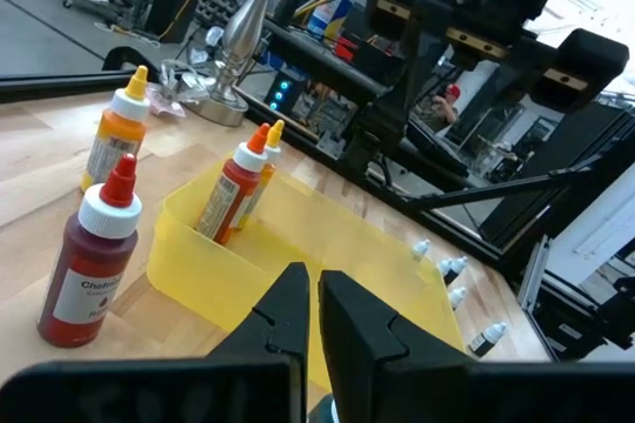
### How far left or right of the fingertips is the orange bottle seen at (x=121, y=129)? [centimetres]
Left: 14.4 cm

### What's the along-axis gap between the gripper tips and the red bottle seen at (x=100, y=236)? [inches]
3.1 in

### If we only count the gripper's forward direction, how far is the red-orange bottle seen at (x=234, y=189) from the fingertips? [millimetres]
234 mm

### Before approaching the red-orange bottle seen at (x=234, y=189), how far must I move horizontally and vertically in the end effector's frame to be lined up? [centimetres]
Left: 5.5 cm, then down: 4.0 cm

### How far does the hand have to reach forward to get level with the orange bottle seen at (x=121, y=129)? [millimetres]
220 mm

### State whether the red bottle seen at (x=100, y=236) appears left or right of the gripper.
Left

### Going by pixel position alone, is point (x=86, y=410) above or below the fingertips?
Below

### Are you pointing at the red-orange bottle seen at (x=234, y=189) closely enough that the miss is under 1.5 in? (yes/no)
No

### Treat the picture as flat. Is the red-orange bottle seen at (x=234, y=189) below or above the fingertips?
Above

